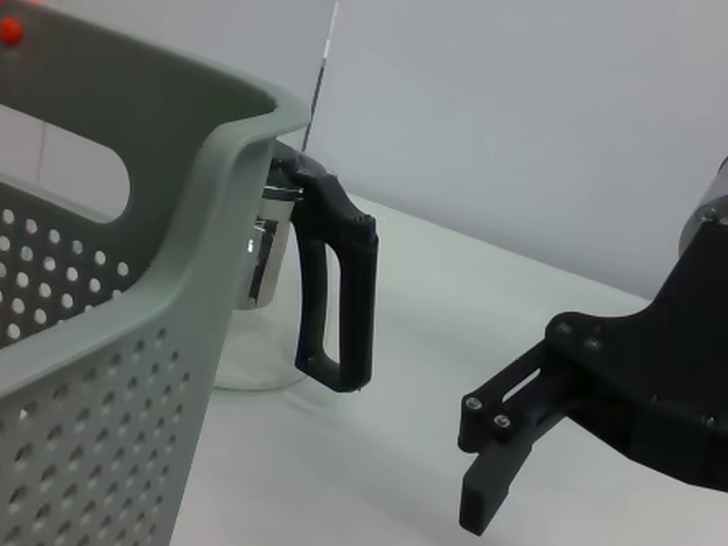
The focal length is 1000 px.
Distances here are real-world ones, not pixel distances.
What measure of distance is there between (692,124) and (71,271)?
2.044 ft

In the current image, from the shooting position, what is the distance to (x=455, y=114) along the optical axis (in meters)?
0.887

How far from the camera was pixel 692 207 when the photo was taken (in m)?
0.856

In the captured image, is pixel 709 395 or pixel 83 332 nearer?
pixel 83 332

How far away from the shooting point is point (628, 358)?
34.7cm

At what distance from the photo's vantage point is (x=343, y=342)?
50.7cm

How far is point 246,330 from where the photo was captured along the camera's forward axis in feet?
1.845

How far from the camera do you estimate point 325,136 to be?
3.046 ft

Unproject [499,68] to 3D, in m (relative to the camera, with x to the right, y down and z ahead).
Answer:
(0.116, -0.174, 0.862)

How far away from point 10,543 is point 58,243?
151 millimetres

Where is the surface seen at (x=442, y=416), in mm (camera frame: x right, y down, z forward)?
(44, 80, 561)

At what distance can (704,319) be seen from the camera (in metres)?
0.355

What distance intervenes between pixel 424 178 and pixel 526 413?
583mm

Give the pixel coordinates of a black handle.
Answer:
[330,282]

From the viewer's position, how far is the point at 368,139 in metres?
0.917

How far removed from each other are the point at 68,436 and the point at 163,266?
0.044 meters

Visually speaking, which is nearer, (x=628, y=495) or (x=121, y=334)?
(x=121, y=334)

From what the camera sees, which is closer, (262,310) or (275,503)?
(275,503)
